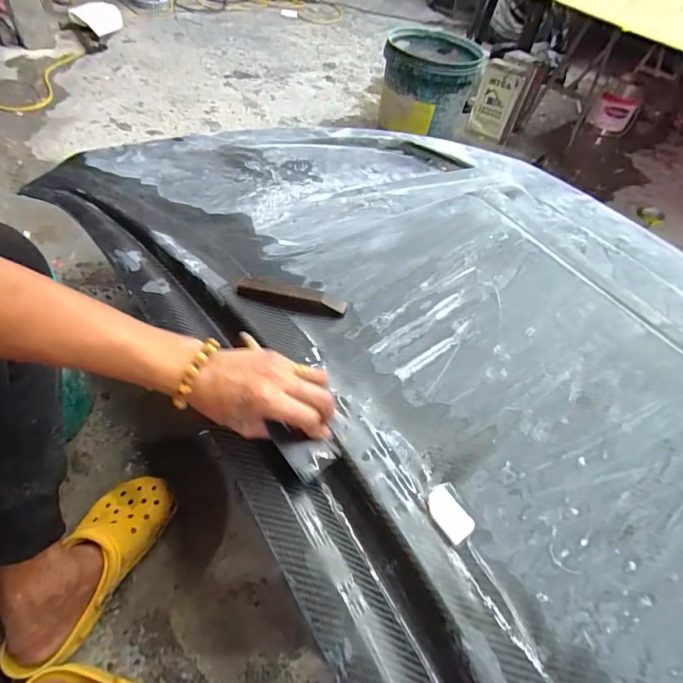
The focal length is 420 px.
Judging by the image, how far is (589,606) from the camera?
0.35m

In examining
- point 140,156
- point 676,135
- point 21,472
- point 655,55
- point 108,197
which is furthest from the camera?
point 676,135

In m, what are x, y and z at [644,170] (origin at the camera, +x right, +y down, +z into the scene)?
(1.199, -0.678, 1.646)

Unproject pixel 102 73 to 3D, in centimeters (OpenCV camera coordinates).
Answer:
(-90.9, -102.0, 158.3)

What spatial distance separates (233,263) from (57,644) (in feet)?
1.69

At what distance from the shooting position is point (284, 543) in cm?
37.1

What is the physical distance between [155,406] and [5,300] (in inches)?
19.15

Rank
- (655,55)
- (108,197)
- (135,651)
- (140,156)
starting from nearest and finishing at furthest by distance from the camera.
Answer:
(135,651) < (108,197) < (140,156) < (655,55)

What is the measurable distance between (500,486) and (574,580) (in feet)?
0.30

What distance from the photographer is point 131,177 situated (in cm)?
69.5

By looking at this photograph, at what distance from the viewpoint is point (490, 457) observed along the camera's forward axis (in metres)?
0.42

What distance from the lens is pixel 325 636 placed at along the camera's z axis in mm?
332

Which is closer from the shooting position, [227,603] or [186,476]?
[227,603]

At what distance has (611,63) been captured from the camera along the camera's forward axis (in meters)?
1.87

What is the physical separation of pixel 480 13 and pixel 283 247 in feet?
6.65

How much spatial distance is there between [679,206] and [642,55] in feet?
2.68

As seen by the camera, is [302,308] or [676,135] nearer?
[302,308]

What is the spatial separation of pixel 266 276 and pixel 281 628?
495mm

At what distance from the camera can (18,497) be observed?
17.74 inches

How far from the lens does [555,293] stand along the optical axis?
0.52 meters

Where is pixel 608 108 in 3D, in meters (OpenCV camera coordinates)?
(1.117, -0.974, 1.738)

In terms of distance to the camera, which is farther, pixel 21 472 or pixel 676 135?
pixel 676 135

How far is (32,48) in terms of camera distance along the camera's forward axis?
5.344ft
